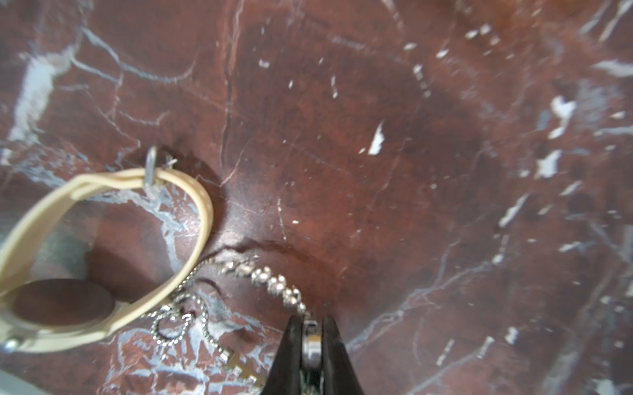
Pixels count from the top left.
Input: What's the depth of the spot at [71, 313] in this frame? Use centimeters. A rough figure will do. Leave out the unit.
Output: 8
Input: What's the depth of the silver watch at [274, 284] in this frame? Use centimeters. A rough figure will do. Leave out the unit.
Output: 11
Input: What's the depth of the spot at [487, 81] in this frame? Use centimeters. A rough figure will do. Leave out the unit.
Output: 10
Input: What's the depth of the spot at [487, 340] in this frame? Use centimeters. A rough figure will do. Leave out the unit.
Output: 12
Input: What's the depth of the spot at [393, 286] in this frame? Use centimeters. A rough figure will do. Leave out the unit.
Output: 11
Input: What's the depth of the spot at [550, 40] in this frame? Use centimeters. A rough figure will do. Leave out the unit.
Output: 10
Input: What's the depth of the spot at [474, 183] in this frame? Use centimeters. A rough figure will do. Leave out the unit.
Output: 10
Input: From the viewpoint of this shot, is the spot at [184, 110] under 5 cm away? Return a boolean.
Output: False
